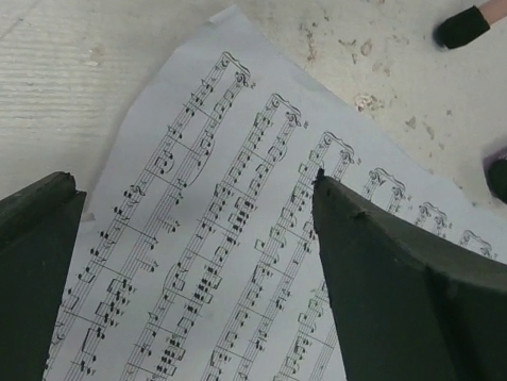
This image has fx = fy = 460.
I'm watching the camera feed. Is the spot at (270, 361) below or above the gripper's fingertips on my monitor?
below
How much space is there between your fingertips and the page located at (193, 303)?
roughly 109 mm
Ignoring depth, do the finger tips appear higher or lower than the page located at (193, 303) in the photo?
higher
